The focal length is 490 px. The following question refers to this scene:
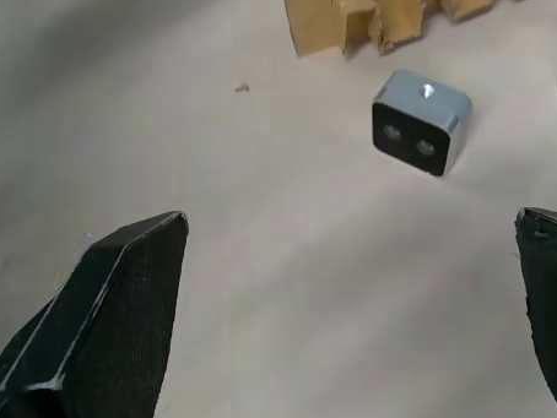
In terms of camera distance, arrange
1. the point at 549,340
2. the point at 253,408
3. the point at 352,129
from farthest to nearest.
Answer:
the point at 352,129 → the point at 253,408 → the point at 549,340

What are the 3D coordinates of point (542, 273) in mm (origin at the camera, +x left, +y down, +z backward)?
(-49, 12, -88)

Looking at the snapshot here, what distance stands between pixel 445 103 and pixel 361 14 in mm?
77

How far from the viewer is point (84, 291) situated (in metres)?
0.07

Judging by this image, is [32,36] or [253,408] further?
[32,36]

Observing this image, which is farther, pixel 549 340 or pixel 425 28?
pixel 425 28

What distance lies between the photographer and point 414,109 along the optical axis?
0.693ft

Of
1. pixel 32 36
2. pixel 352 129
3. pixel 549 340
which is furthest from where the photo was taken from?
pixel 32 36

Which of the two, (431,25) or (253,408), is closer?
(253,408)

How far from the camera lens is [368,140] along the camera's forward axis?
9.92 inches

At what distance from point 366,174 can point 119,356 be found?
7.46 inches

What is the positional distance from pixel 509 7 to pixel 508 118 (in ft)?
0.27

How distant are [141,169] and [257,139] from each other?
6.5cm

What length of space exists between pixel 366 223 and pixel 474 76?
4.24 inches

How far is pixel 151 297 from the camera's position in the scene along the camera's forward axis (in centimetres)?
8.2

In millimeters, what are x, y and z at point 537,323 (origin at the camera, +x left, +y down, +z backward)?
(-49, 22, -89)

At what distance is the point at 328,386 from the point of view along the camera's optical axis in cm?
19.5

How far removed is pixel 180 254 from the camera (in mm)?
99

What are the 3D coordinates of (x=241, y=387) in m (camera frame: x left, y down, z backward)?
(0.015, 0.074, -0.204)

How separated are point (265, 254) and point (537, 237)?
0.15 m

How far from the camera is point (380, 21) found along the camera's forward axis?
0.25m

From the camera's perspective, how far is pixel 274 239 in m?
0.23

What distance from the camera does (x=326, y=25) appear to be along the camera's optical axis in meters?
0.27
